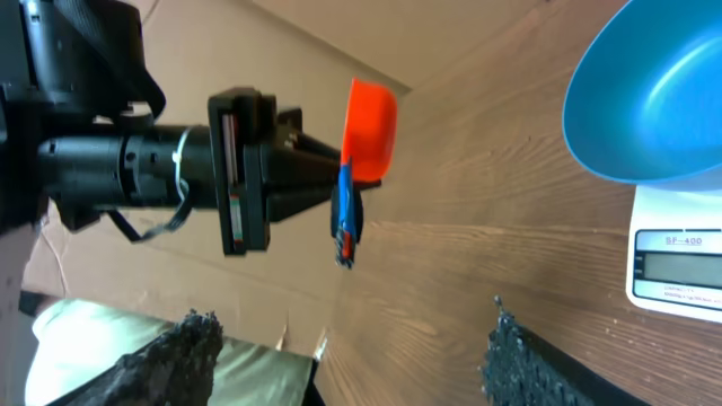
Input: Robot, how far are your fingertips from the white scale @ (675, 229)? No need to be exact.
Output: 12 inches
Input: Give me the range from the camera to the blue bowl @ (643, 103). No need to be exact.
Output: 12 inches
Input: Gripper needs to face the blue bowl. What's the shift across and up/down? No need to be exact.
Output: right: 9 inches, up: 1 inch
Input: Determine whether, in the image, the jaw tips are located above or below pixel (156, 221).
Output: below
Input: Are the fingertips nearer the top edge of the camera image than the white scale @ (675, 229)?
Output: no
